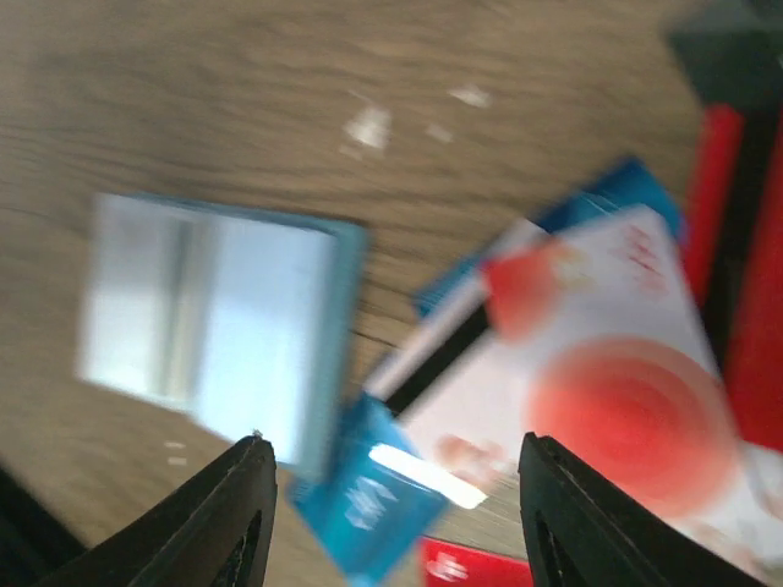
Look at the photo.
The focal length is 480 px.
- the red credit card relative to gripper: right by 2 cm, down by 8 cm and forward by 4 cm
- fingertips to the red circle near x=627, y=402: 8 cm
